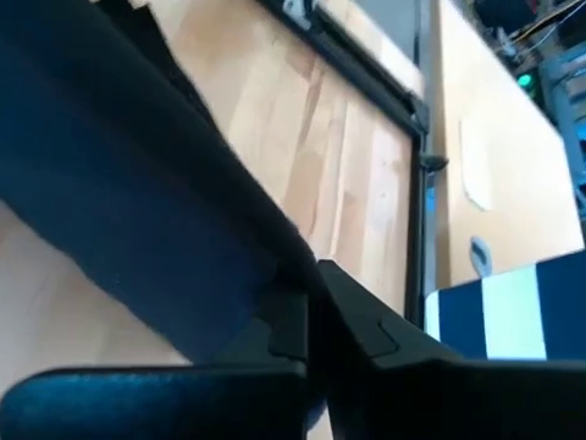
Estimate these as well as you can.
Q: distance from camera to the spot at pixel x=424, y=70?
1. 43.0 cm
2. 84.2 cm
A: 2
Q: Range to the spot at pixel x=83, y=296?
1. 13.9 cm
2. 29.8 cm
3. 6.4 cm
4. 64.2 cm
A: 2
Q: how far away is the spot at pixel x=507, y=202 from the camera in this shot
1. 48.6 cm
2. 87.6 cm
A: 2
Q: Can you measure the spot at pixel x=83, y=296 to the spot at pixel x=364, y=152?
1. 10.1 cm
2. 16.5 cm
3. 44.5 cm
4. 27.1 cm
A: 3
Q: Check whether the distance from the camera to the spot at pixel x=575, y=127 is below 600 cm.
1. Yes
2. No
A: 1
